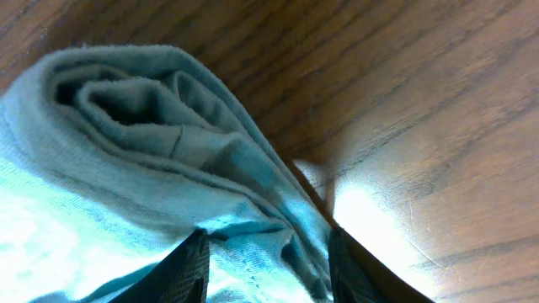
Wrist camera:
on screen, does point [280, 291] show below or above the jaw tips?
below

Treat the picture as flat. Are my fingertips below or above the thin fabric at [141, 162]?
below

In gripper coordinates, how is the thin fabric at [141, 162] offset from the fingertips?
0.033 m to the left, 0.038 m up, 0.007 m back

